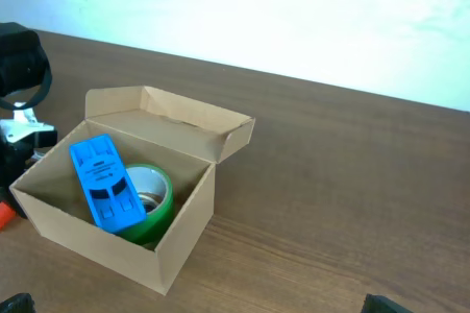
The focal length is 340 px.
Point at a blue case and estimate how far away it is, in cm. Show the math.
Pixel: (115, 203)
Edge pixels: (85, 193), (127, 174)
Size in pixels = sqrt((127 - 85)^2 + (193 - 174)^2) = 46 px
Real size ≈ 5.0 cm
Depth = focal length * real size / size in pixels = 340 * 5.0 / 46 = 37.0 cm
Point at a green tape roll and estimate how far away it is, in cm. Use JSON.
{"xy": [149, 178], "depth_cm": 42.8}
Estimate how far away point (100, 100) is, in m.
0.474
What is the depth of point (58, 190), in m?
0.450
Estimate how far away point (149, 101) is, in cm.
55.1
